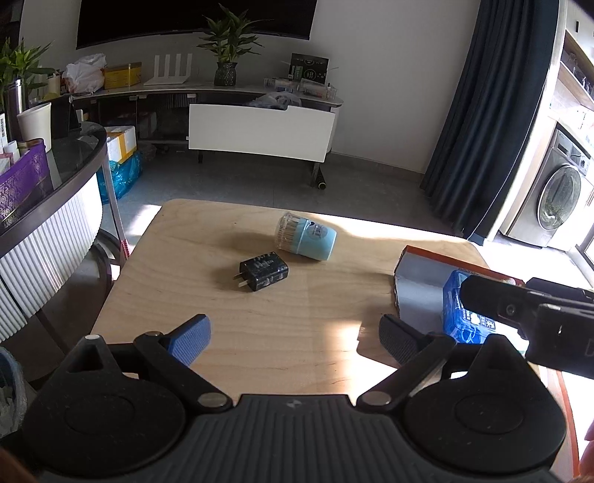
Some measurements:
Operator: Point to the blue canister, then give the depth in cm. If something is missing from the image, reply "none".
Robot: [306, 242], 32 centimetres
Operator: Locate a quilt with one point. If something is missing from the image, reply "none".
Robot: none
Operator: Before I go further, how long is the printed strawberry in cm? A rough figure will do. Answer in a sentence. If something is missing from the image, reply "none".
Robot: none
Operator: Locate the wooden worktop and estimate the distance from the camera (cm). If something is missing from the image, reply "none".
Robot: [230, 297], 28 centimetres
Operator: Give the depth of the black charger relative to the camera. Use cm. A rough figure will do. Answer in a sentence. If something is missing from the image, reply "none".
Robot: I'd estimate 29 centimetres.
